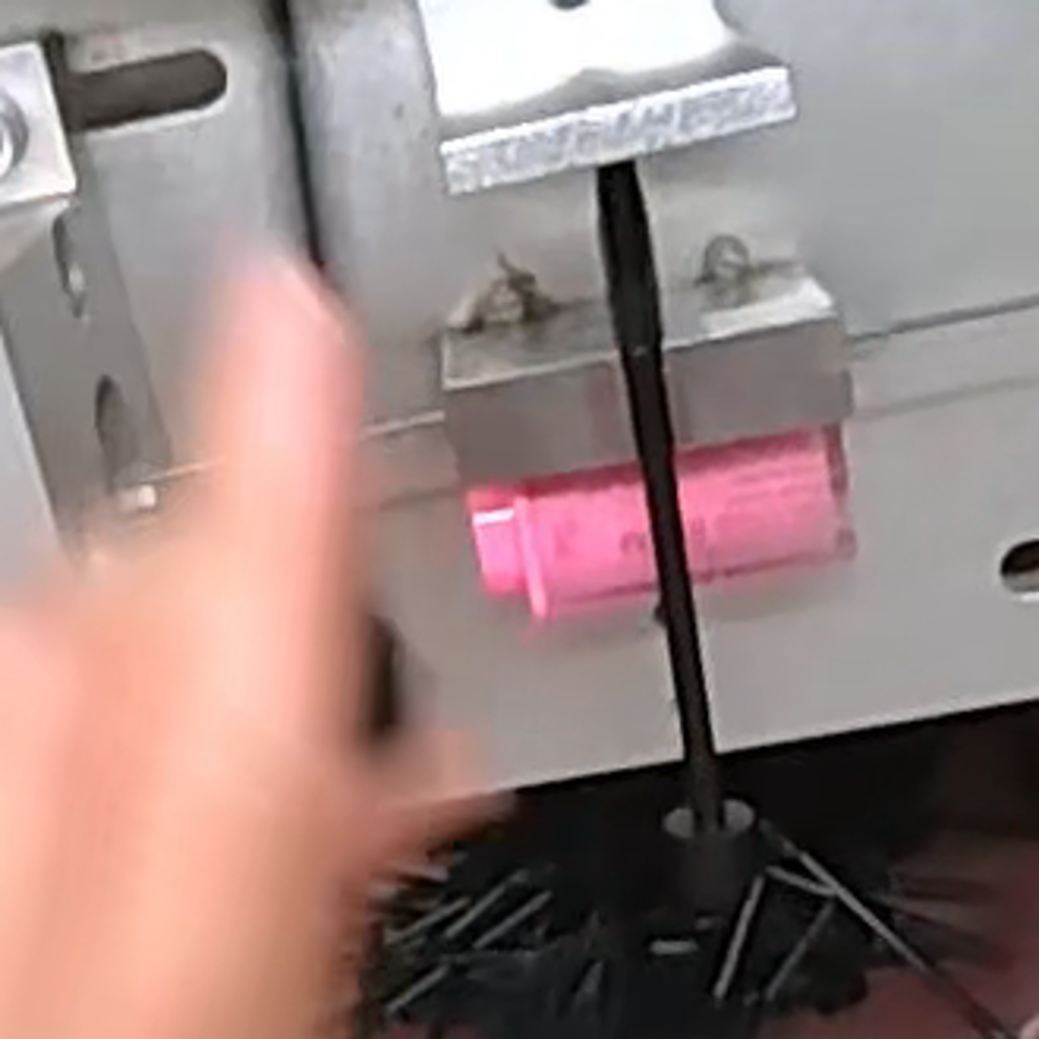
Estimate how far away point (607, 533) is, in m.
0.258
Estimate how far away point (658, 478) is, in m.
0.258
